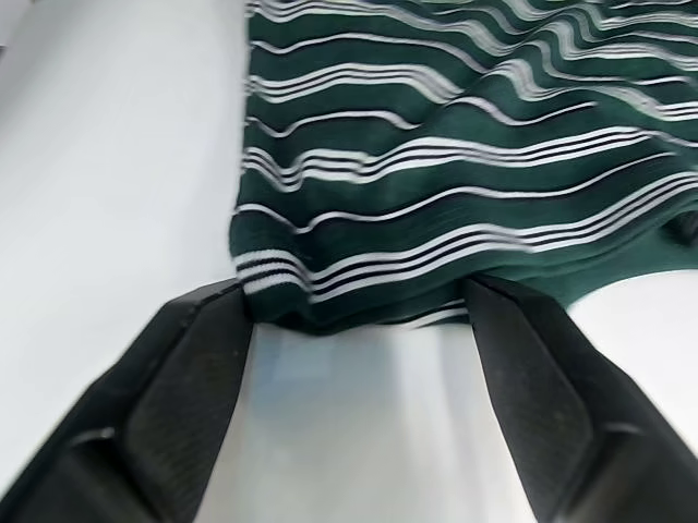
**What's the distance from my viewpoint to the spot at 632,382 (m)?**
0.05 m

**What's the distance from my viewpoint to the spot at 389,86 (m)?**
0.13 m

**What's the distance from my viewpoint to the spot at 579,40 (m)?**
0.14 m

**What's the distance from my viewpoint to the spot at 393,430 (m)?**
0.09 m

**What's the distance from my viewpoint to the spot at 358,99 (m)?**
0.12 m

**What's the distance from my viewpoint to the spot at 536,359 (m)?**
0.06 m

